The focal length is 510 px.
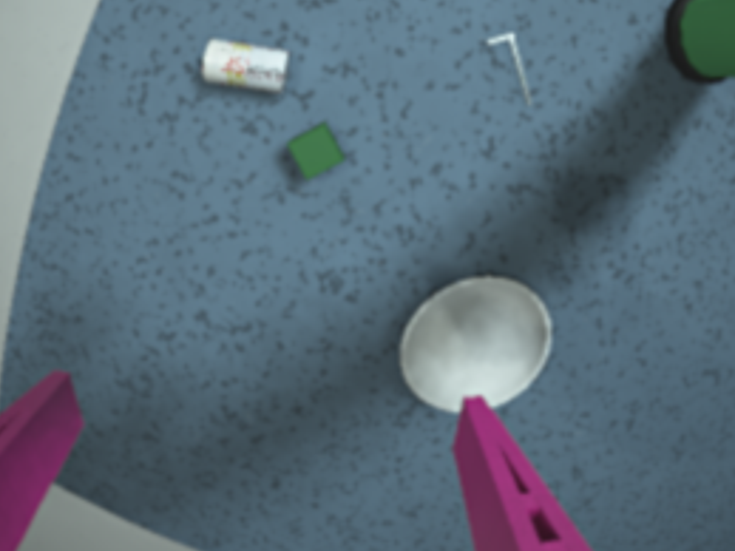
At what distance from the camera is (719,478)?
1.931 feet

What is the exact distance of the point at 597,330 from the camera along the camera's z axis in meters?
0.475

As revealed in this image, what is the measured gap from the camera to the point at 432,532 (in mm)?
569

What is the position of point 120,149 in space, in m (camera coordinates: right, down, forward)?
(-0.210, -0.102, 0.391)

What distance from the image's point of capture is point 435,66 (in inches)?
14.91

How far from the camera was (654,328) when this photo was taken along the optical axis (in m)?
0.480

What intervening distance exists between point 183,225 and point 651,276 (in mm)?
443

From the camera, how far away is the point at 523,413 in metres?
0.506

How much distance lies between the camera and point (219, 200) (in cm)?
41.1

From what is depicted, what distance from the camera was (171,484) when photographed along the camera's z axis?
53.0cm

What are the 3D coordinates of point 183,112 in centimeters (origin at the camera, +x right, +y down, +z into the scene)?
(-15.1, -13.0, 38.3)
